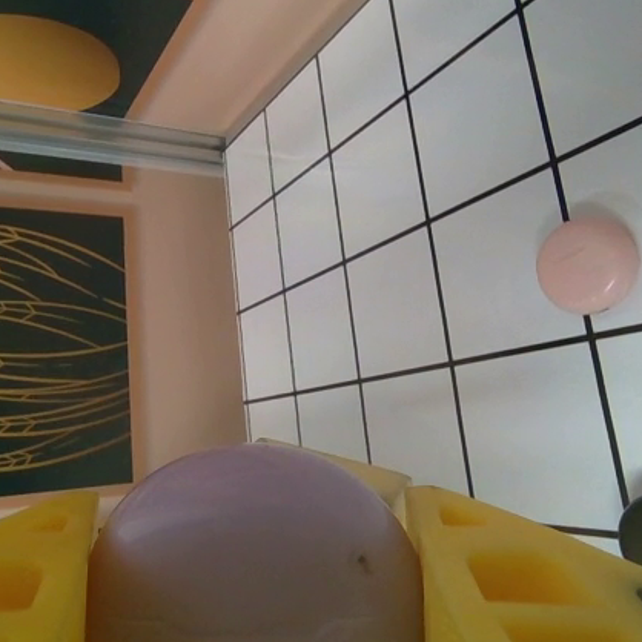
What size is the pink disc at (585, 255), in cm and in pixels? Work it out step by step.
Actual span ≈ 4.8 cm
Edge pixels: (576, 219), (599, 310)
Span in pixels = √((599 - 576)² + (310 - 219)²) = 94 px
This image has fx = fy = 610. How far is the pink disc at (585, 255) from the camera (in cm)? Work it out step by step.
Depth = focal length × actual span / span in pixels = 610 × 4.8 / 94 = 31.1 cm
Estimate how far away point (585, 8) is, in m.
0.324
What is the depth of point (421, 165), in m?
0.433
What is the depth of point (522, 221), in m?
0.358
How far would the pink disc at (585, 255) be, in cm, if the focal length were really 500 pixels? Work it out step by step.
Depth = focal length × actual span / span in pixels = 500 × 4.8 / 94 = 25.5 cm
